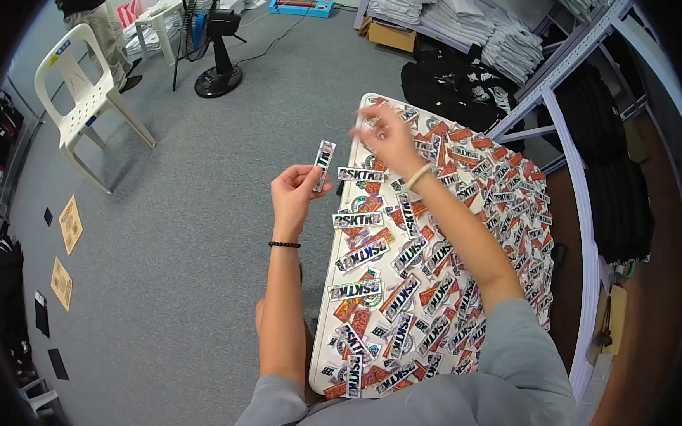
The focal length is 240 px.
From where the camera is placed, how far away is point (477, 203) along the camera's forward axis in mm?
444

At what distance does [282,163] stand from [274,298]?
2.361ft

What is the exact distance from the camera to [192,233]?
0.800 metres

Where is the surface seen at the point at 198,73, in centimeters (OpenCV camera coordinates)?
(-82.9, -82.1, 102.5)

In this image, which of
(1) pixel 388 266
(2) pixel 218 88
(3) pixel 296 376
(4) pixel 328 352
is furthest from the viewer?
(2) pixel 218 88

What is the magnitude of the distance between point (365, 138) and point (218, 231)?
721 mm

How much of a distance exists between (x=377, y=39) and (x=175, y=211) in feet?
4.860

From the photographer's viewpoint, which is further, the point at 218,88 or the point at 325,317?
the point at 218,88

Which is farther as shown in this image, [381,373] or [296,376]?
[381,373]

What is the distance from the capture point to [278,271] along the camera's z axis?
0.329 meters

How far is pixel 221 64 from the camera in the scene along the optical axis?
92.4 cm

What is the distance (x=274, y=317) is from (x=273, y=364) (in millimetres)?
75

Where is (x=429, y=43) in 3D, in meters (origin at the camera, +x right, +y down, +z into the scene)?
(0.649, -1.251, 1.337)

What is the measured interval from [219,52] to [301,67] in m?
0.464

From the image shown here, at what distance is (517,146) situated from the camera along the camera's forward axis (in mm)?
1097

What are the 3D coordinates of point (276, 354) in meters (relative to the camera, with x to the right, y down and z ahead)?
(-0.093, 0.204, 0.292)

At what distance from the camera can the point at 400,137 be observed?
32.8 centimetres

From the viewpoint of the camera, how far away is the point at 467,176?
459 millimetres

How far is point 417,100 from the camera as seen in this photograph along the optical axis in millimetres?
1063

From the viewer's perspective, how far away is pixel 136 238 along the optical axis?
2.400 ft

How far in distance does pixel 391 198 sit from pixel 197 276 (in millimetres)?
756

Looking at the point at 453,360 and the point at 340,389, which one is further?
the point at 453,360

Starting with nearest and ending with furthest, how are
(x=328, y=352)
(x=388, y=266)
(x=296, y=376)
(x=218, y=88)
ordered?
1. (x=296, y=376)
2. (x=328, y=352)
3. (x=388, y=266)
4. (x=218, y=88)
